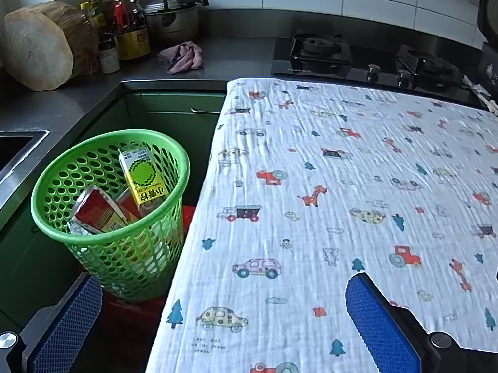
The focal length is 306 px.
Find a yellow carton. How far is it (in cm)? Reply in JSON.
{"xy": [141, 178], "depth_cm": 48.6}
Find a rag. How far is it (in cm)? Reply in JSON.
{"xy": [183, 57], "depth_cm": 87.2}
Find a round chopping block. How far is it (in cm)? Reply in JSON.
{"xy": [38, 49], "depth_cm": 74.2}
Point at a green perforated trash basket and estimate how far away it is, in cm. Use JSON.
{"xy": [110, 217], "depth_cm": 43.2}
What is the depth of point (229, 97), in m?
0.67
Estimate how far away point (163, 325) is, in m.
0.29
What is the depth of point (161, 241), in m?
0.45
